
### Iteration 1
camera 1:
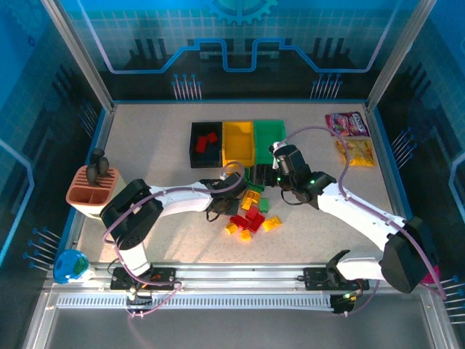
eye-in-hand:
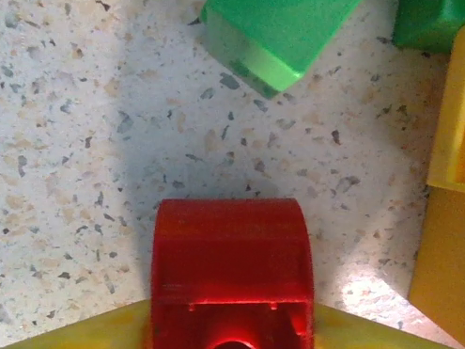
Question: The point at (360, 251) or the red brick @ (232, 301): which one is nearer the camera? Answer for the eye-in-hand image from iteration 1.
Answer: the red brick @ (232, 301)

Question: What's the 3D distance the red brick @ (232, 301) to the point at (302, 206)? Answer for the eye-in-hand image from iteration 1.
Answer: about 3.3 centimetres


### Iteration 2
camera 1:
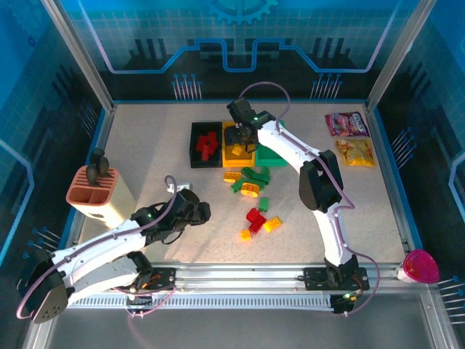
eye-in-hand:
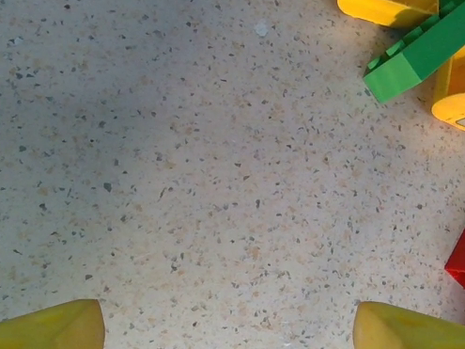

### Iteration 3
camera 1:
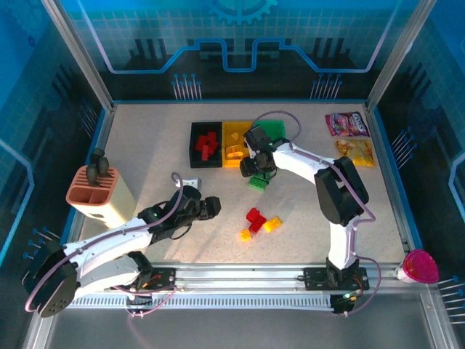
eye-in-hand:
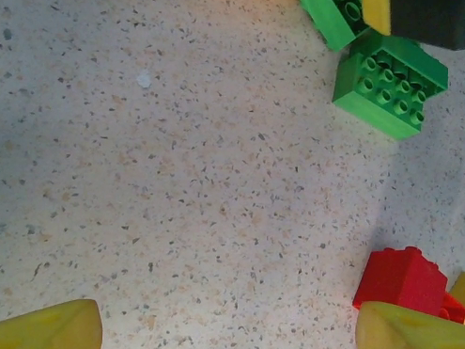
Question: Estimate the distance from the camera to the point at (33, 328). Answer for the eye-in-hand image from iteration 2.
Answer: about 7.1 centimetres

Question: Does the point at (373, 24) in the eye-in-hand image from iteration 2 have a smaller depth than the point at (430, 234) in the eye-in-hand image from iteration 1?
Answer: nope

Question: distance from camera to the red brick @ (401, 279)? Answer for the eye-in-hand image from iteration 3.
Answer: about 20.2 centimetres

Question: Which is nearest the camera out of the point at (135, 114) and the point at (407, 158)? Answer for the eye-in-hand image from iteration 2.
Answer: the point at (135, 114)

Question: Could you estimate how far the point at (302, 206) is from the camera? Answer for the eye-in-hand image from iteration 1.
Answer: about 9.2 centimetres

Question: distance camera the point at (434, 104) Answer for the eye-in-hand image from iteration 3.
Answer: about 30.3 centimetres

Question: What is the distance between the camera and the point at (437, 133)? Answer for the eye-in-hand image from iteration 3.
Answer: about 29.6 centimetres

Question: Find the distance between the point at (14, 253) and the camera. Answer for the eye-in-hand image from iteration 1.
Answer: about 8.9 centimetres

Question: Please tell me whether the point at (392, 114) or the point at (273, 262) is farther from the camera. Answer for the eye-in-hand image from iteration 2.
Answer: the point at (392, 114)

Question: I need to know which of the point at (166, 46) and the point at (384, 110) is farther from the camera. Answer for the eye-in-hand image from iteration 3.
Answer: the point at (384, 110)

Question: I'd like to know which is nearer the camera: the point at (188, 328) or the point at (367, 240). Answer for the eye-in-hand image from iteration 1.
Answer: the point at (188, 328)

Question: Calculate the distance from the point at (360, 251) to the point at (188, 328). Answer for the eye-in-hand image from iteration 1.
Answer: about 4.8 centimetres

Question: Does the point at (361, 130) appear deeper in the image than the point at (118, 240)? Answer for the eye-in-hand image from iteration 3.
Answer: yep

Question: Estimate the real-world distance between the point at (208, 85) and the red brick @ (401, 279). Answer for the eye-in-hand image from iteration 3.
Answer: about 15.2 centimetres

